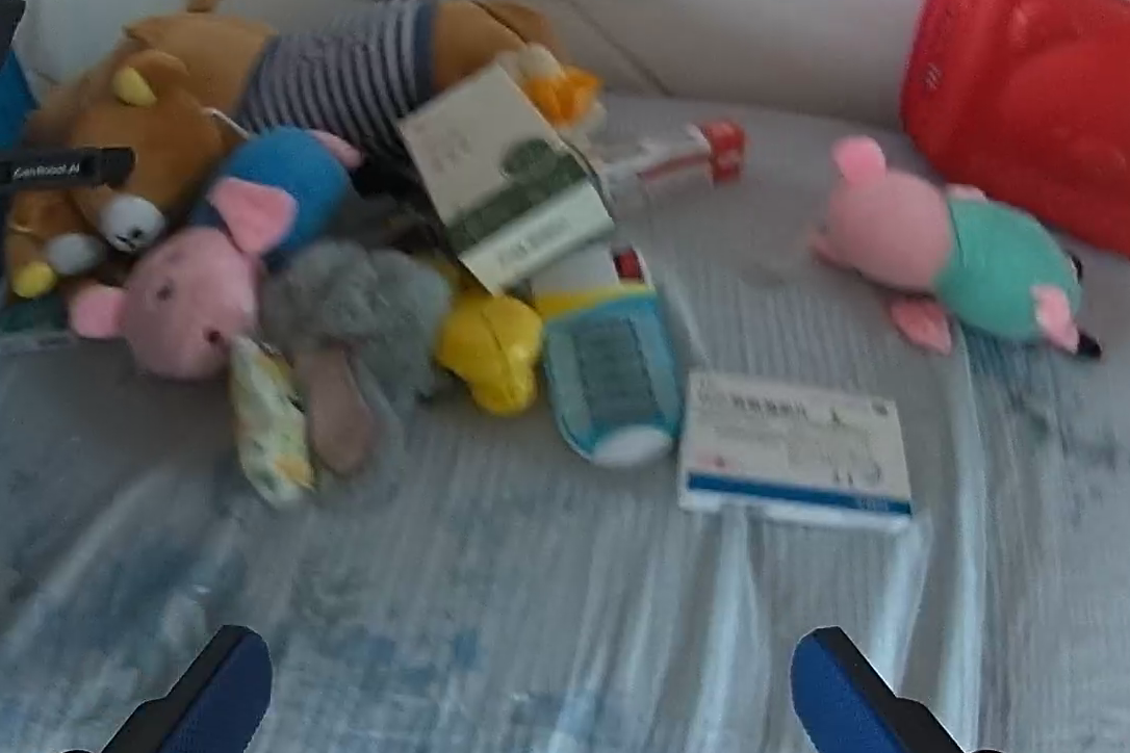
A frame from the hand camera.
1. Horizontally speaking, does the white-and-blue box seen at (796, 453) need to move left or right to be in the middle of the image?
Left
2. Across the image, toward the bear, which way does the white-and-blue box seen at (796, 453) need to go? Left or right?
Left
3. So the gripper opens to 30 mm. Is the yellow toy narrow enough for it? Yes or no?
No
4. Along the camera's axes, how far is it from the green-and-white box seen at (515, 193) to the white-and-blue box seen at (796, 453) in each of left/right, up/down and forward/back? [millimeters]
Right: 140 mm, down: 131 mm and back: 7 mm
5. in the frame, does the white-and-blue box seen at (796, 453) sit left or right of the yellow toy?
Right
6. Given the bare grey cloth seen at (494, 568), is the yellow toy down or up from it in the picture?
Up
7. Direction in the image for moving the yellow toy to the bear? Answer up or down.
Up
